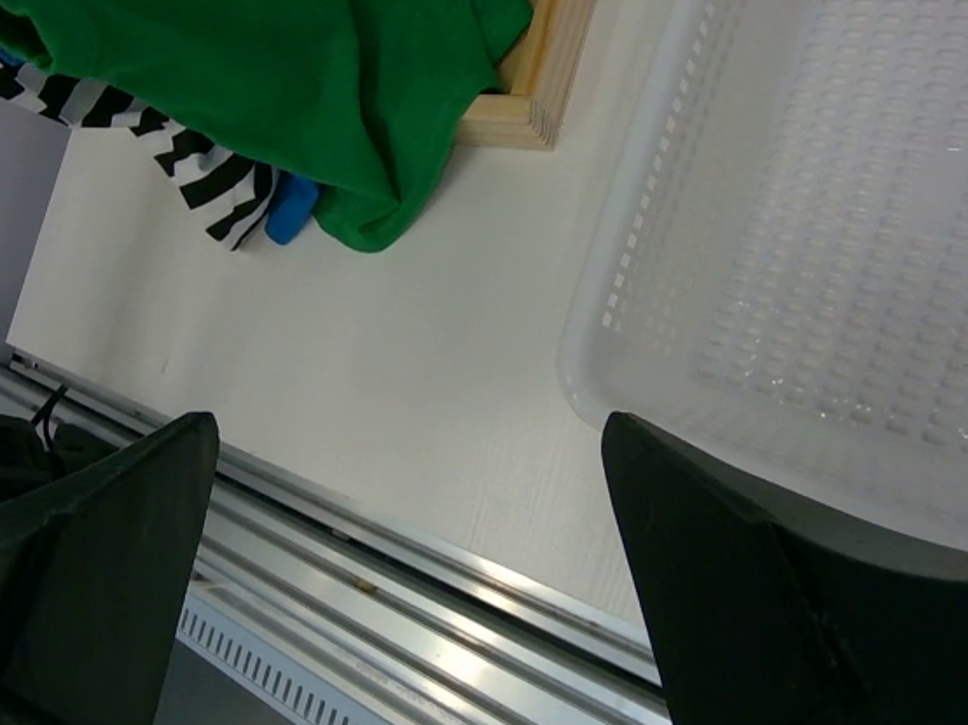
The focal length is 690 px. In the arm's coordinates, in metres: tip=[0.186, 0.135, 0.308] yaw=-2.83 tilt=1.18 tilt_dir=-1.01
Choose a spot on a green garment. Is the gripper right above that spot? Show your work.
Green garment: at (325, 41)
Going straight down, the gripper lands at: (676, 472)
Gap right in the image ≈ -0.161 m
Gap up in the image ≈ 0.266 m
Image right, in the arm's axes = (cos(yaw), sin(yaw)) = (cos(-2.83), sin(-2.83)) = (-0.952, -0.307)
Image up, in the arm's axes = (-sin(yaw), cos(yaw)) = (0.307, -0.952)
Move = gap right × image right + gap up × image up = -0.161 × (-0.952, -0.307) + 0.266 × (0.307, -0.952) = (0.235, -0.204) m
Target = tip + move = (0.186, 0.135) + (0.235, -0.204) = (0.421, -0.069) m
Length of the move = √(0.235² + (-0.204)²) = 0.311 m
Lined up (within 0.02 m)? 0.311 ≥ 0.02, so no
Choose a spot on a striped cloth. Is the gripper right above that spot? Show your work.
Striped cloth: at (228, 189)
Going straight down, the gripper lands at: (676, 472)
Gap right in the image ≈ -0.291 m
Gap up in the image ≈ 0.217 m
Image right, in the arm's axes = (cos(yaw), sin(yaw)) = (cos(-2.83), sin(-2.83)) = (-0.952, -0.307)
Image up, in the arm's axes = (-sin(yaw), cos(yaw)) = (0.307, -0.952)
Move = gap right × image right + gap up × image up = -0.291 × (-0.952, -0.307) + 0.217 × (0.307, -0.952) = (0.344, -0.117) m
Target = tip + move = (0.186, 0.135) + (0.344, -0.117) = (0.530, 0.018) m
Length of the move = √(0.344² + (-0.117)²) = 0.363 m
Lined up (within 0.02 m)? 0.363 ≥ 0.02, so no
